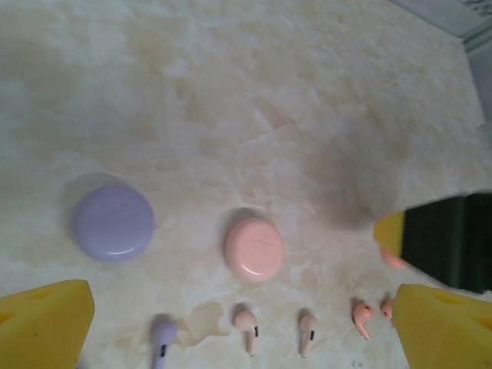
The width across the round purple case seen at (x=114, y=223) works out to 4.8 cm.
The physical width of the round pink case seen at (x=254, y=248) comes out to 4.9 cm.
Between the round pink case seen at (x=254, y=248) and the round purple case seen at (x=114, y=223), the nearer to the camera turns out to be the round purple case.
